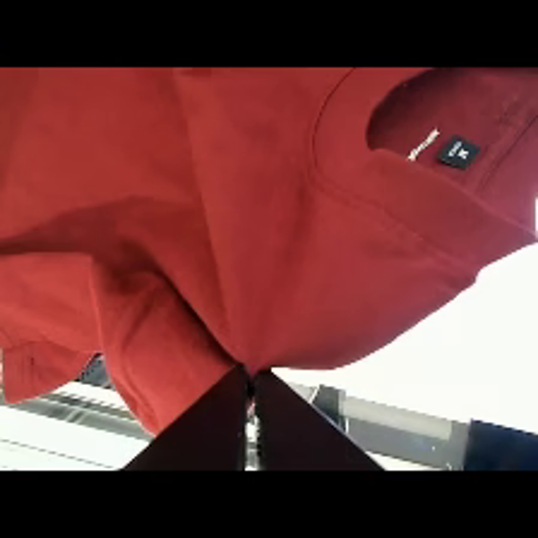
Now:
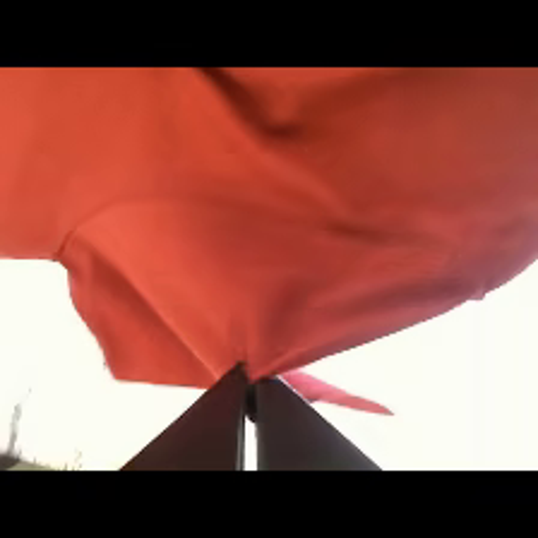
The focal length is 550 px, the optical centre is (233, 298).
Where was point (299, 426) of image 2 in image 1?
on the gripper
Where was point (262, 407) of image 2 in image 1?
on the gripper
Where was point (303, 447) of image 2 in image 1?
on the gripper
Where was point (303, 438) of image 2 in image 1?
on the gripper
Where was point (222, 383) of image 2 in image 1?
on the gripper
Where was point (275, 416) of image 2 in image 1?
on the gripper
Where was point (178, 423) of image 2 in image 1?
on the gripper
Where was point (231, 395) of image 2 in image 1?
on the gripper
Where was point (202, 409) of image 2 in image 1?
on the gripper
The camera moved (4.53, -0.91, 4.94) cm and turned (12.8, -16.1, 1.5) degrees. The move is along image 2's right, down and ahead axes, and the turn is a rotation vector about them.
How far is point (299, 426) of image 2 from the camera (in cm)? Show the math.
In image 1: it moves with the camera, so can't triangulate
Depth ≈ 11.9 cm
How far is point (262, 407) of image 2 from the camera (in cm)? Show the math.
In image 1: it moves with the camera, so can't triangulate
Depth ≈ 13.1 cm
